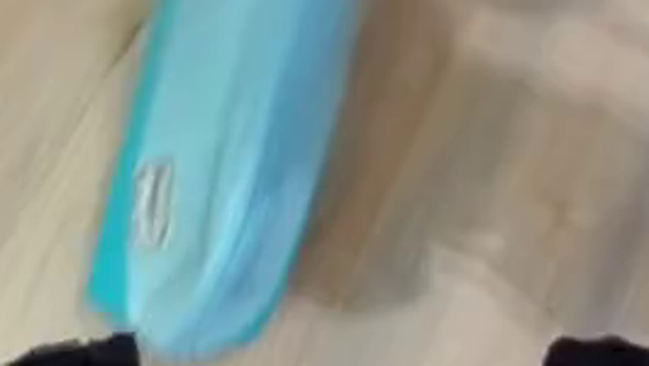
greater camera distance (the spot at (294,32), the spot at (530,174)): The spot at (530,174)
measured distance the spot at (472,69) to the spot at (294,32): 0.151 m
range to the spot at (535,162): 0.442 m
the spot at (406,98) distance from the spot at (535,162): 0.066 m
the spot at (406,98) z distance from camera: 0.435 m
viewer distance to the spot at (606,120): 0.458 m
